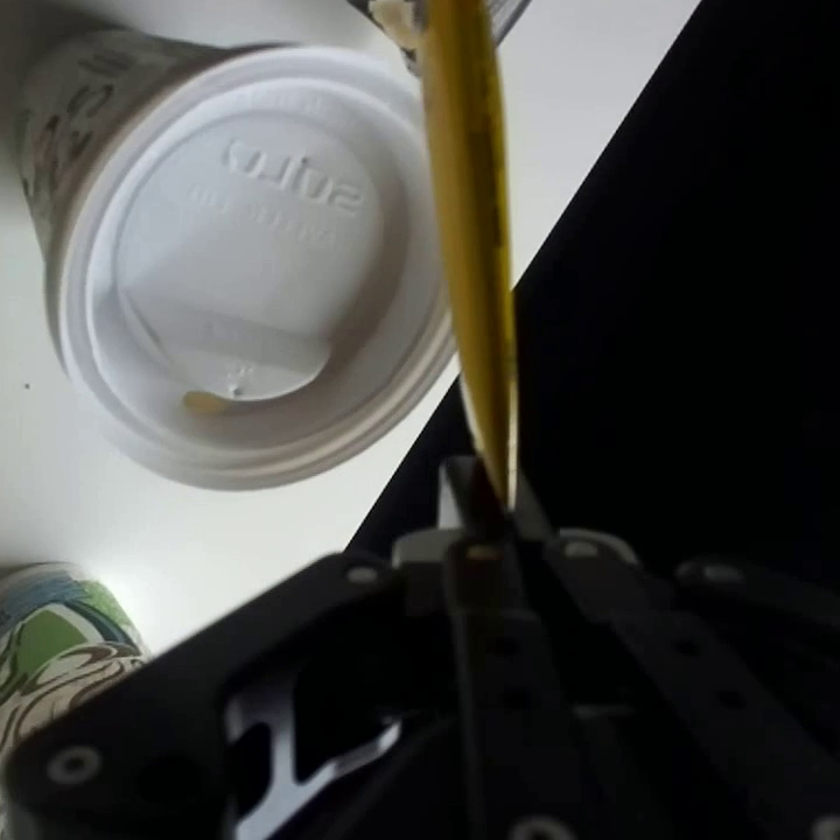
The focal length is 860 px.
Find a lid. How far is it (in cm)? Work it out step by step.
Pixel: (252, 336)
Edges: (218, 65), (271, 485)
Span in pixels = √((271 - 218)² + (485 - 65)²) = 423 px
True span ≈ 8.8 cm
Distance from the camera = focal length × true span / span in pixels = 860 × 8.8 / 423 = 17.9 cm
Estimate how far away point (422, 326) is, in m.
0.198
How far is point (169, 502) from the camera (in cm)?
33.6
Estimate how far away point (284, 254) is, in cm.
18.2
